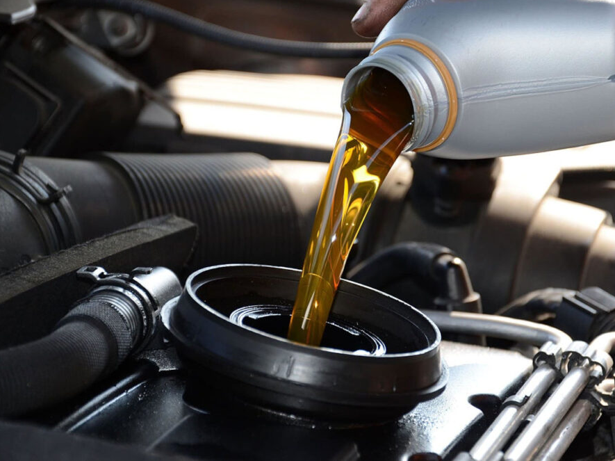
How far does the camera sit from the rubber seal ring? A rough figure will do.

roughly 0.63 metres

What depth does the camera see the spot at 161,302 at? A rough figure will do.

roughly 0.68 metres

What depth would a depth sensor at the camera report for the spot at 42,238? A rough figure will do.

roughly 0.76 metres

